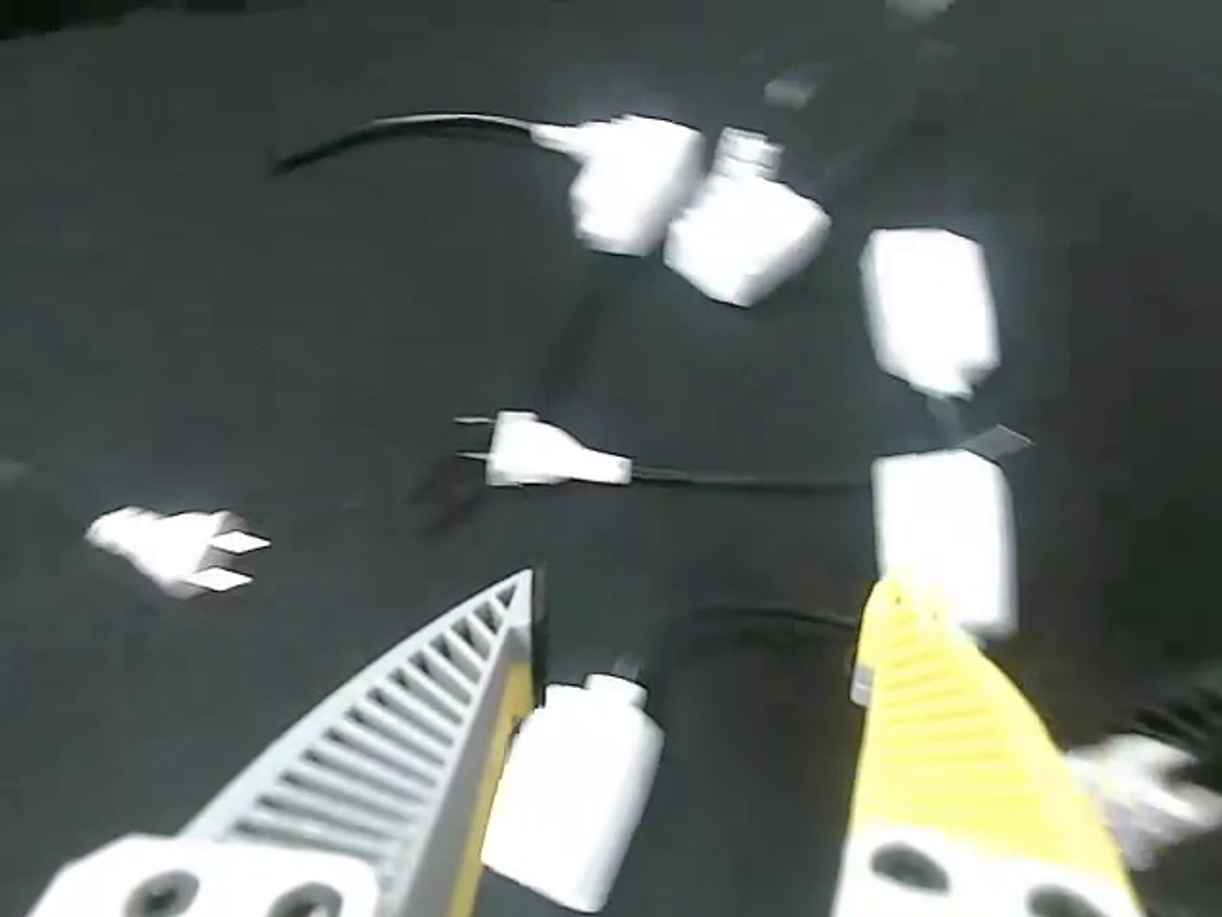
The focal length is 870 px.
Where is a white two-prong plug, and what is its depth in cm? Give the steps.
Location: (531, 449)
Edge pixels: (543, 422), (544, 481)
Apparent size = sqrt((544 - 543)^2 + (481 - 422)^2) = 59 px
Real size ≈ 2.0 cm
Distance from the camera = focal length * real size / apparent size = 870 * 2.0 / 59 = 29.5 cm
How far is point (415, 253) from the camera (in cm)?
32.8
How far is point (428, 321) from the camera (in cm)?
31.3
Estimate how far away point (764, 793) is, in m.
0.240
